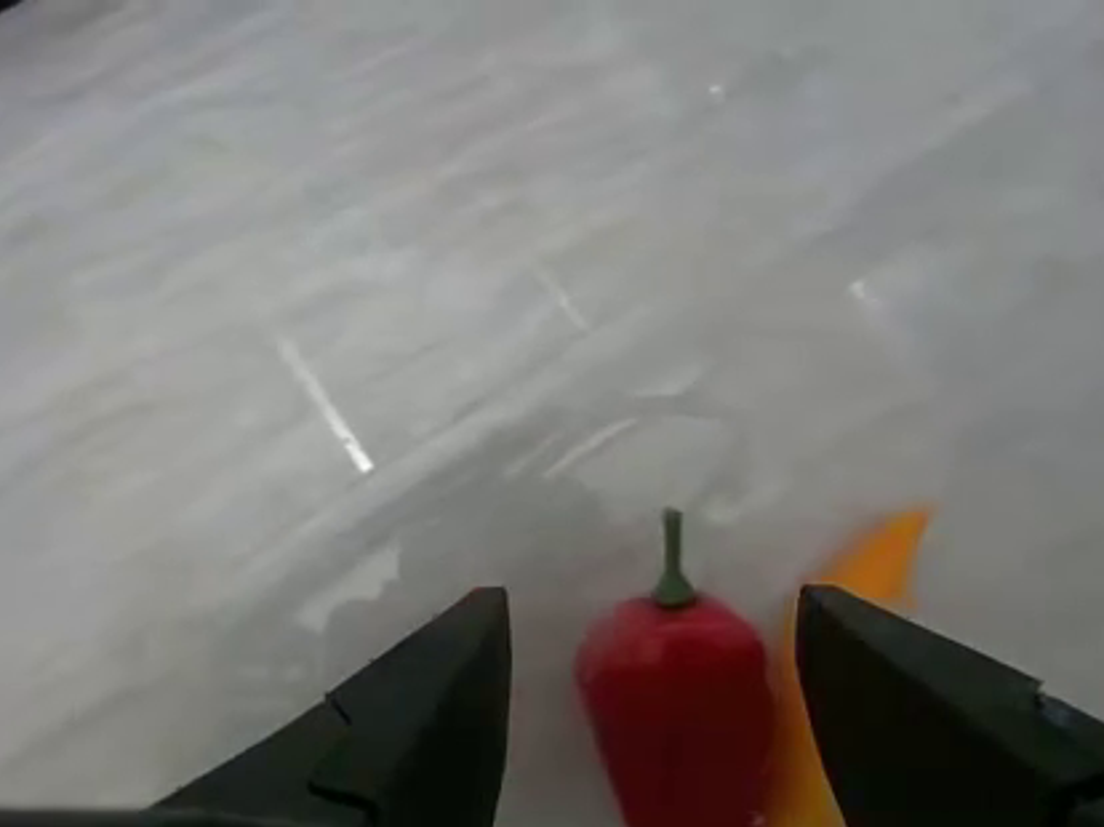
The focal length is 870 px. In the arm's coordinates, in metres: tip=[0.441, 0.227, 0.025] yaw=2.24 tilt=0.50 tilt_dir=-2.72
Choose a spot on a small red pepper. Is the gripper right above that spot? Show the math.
Small red pepper: at (668, 654)
Where the gripper would land: (652, 639)
Error right in the picture ≈ 0.002 m
Error up in the picture ≈ -0.003 m
Picture right, in the arm's axes = (cos(yaw), sin(yaw)) = (cos(2.24), sin(2.24)) = (-0.620, 0.784)
Picture up, in the arm's axes = (-sin(yaw), cos(yaw)) = (-0.784, -0.620)
Move = error right · picture right + error up · picture up = 0.002 · (-0.620, 0.784) + (-0.003) · (-0.784, -0.620) = (0.001, 0.003) m
Goal = tip + move = (0.441, 0.227) + (0.001, 0.003) = (0.442, 0.230) m
Length of the move = √(0.001² + 0.003²) = 0.003 m
Lined up (within 0.02 m)? 0.003 < 0.02, so yes
